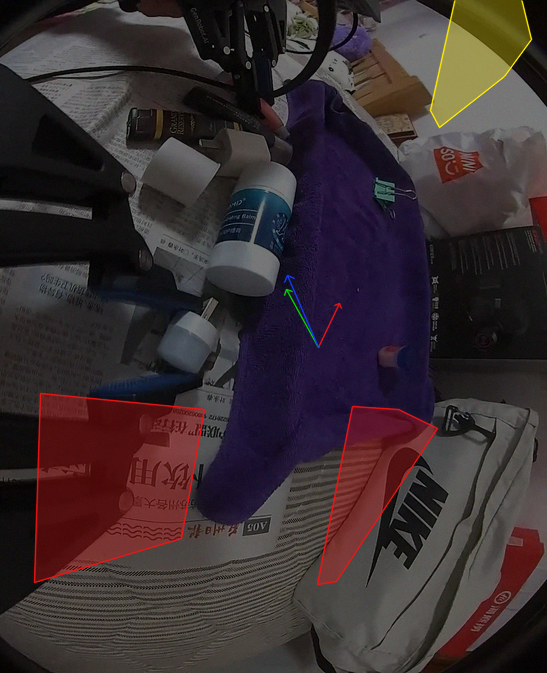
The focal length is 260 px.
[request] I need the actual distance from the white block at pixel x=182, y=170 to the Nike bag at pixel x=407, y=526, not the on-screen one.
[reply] 31 cm
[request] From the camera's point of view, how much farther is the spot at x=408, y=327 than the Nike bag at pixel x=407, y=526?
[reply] 10 cm
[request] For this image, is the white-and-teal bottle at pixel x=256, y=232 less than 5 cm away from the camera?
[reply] no
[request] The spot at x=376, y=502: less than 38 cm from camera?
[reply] yes
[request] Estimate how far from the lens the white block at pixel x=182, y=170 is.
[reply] 10 cm
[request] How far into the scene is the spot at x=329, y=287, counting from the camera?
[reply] 19 cm
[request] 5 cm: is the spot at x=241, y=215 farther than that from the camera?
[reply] yes
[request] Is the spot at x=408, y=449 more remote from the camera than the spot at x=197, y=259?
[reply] yes
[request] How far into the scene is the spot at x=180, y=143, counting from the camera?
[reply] 10 cm
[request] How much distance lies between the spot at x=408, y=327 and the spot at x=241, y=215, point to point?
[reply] 23 cm
